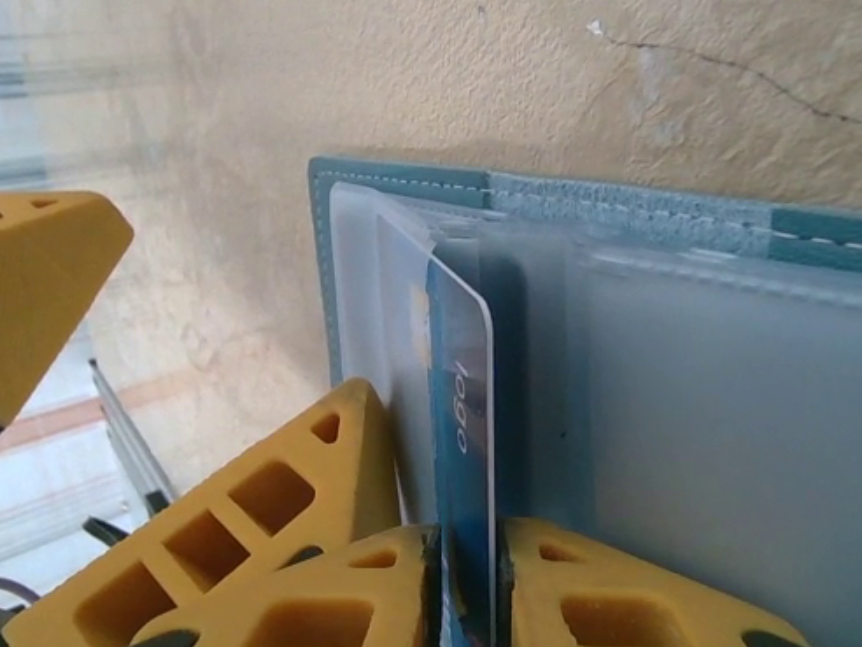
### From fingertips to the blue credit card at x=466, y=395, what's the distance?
2.3 cm.

